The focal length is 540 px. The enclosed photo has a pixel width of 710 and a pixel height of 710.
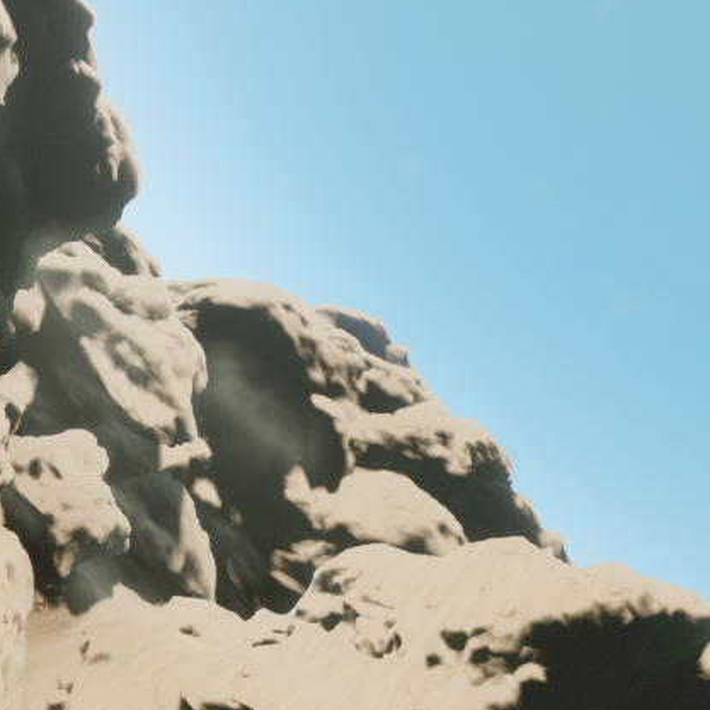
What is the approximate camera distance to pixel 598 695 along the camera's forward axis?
43.0m

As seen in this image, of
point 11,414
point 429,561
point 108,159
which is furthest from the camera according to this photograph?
point 429,561

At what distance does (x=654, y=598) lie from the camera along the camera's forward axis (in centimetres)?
4436

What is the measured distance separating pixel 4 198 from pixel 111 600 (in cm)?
4224

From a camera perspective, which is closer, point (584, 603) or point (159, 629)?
point (584, 603)

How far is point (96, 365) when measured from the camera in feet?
265

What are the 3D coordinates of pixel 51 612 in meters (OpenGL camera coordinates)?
(-26.78, -22.24, -52.01)

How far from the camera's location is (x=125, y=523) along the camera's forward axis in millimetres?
64978

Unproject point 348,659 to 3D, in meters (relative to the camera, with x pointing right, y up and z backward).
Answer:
(-0.52, -27.65, -54.04)

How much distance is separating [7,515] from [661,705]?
185ft

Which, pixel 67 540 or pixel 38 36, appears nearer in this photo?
pixel 38 36

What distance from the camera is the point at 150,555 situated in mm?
77033

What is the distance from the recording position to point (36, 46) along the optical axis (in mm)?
48553

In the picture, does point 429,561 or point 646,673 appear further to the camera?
point 429,561

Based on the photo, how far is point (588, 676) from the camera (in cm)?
4335

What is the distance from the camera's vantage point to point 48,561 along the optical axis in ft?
175

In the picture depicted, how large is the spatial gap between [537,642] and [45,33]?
6803 cm

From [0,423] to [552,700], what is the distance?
4398 centimetres

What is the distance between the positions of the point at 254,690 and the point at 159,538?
38613 mm

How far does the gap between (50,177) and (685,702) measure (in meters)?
70.9

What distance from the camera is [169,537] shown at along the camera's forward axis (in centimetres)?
7806

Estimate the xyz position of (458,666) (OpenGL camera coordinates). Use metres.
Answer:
(8.54, -24.84, -47.26)

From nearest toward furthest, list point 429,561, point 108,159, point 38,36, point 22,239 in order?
point 38,36 → point 22,239 → point 108,159 → point 429,561
